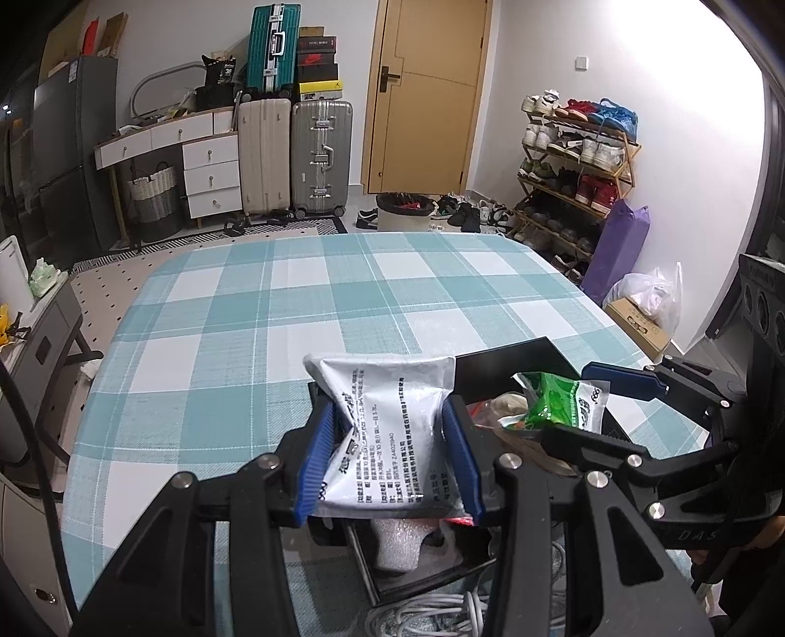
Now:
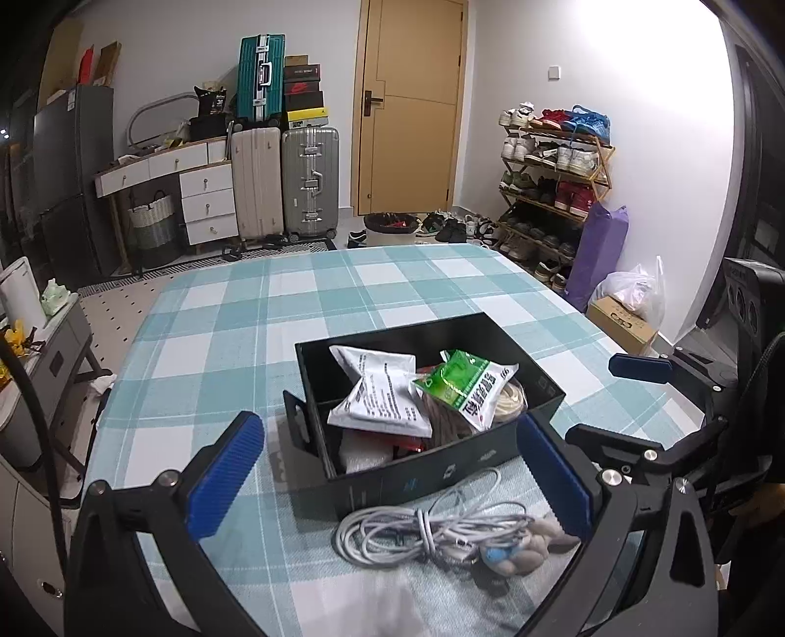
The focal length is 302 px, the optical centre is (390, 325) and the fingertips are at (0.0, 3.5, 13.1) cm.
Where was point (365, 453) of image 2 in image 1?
[396, 525]
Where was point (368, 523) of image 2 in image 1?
[405, 611]
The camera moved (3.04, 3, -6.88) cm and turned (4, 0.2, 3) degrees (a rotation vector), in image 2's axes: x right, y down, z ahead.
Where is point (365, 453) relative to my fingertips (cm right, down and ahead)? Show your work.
In image 1: (396, 525)
Lens distortion: too large to triangulate
Depth: about 20.0 cm
Right of the camera: about -1.8 cm
Down from the camera: about 9.1 cm
From the fingertips = (right, down, depth) - fingertips = (-1.8, 9.1, 20.0) - (0.0, 3.5, 13.1) = (-1.8, 5.6, 6.9) cm
Would the fingertips close on that exact spot? no
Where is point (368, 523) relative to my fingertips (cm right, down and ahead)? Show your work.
In image 1: (405, 611)
Lens distortion: too large to triangulate
Depth: about 16.6 cm
Right of the camera: about -1.4 cm
Down from the camera: about 12.9 cm
From the fingertips = (right, down, depth) - fingertips = (-1.4, 12.9, 16.6) - (0.0, 3.5, 13.1) = (-1.4, 9.4, 3.5) cm
Would the fingertips close on that exact spot? no
